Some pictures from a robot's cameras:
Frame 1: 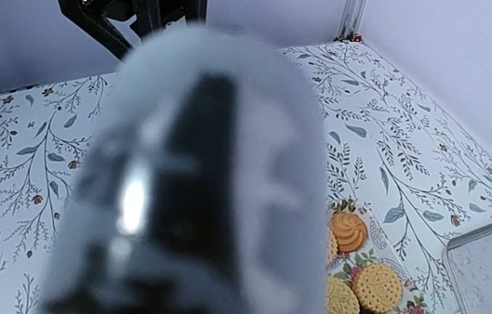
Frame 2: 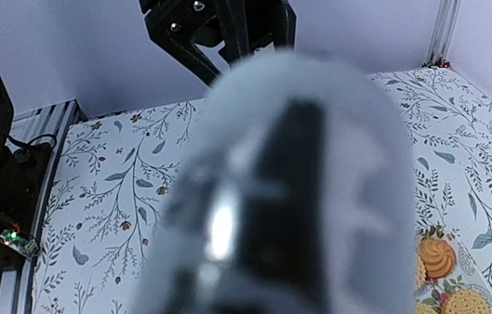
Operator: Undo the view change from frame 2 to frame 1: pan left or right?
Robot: left
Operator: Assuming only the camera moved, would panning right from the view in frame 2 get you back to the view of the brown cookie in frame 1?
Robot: yes
